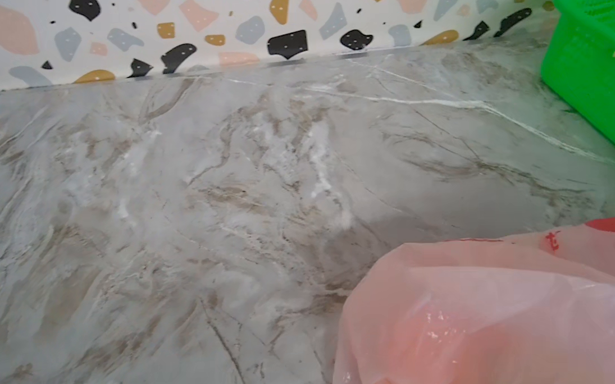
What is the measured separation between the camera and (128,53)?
1.487 ft

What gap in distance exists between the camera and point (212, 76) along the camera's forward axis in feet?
1.534

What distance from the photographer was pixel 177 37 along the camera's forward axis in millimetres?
461

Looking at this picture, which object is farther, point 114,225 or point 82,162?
point 82,162

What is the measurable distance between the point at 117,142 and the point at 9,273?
0.509ft

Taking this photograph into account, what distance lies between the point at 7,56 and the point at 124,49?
0.127 metres

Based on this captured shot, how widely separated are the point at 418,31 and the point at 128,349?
53.1 centimetres

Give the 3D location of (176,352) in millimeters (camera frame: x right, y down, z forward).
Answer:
(-102, 117, 277)

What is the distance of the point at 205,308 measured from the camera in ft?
0.984

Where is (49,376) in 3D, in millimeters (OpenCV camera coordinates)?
(-193, 129, 256)

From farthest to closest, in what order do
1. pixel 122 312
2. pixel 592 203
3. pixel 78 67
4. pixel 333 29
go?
pixel 333 29
pixel 78 67
pixel 592 203
pixel 122 312

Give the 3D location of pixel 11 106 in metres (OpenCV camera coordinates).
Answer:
(-0.333, -0.090, 0.401)

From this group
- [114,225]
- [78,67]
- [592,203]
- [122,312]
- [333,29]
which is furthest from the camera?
[333,29]

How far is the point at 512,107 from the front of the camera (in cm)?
49.4

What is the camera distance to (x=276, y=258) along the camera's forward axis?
0.334 metres

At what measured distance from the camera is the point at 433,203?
0.392 meters

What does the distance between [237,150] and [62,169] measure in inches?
7.03

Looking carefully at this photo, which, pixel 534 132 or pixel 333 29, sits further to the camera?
pixel 333 29

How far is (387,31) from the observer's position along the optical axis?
0.555 metres

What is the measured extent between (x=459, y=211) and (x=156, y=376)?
0.311m

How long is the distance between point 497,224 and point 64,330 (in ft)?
1.307

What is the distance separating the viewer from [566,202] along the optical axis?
41.3 cm

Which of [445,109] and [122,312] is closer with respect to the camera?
[122,312]
